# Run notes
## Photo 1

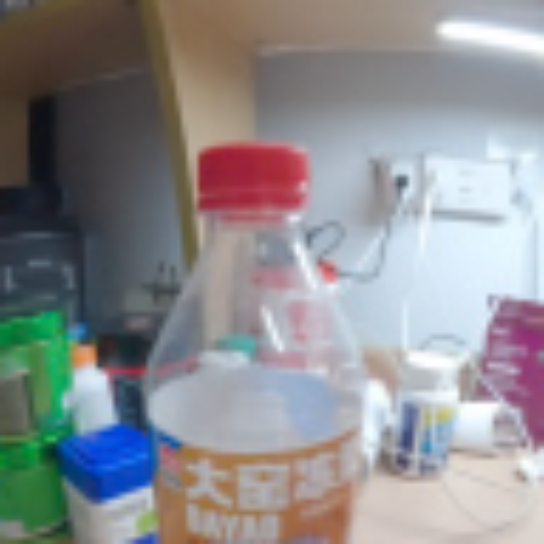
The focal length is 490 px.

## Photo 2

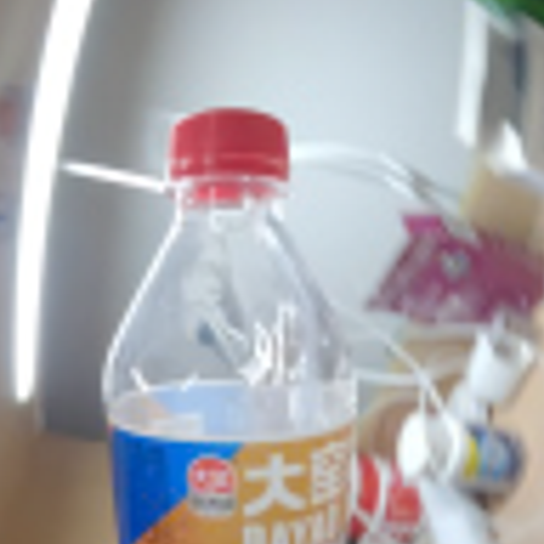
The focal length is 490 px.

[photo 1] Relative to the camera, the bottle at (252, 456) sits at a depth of 102 mm.
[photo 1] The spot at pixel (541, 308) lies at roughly 476 mm from the camera.
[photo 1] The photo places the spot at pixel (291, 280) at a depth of 112 mm.
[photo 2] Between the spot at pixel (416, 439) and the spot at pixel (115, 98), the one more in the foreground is the spot at pixel (416, 439).
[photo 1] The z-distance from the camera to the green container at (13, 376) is 290 mm.
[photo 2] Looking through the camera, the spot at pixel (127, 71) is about 530 mm away.
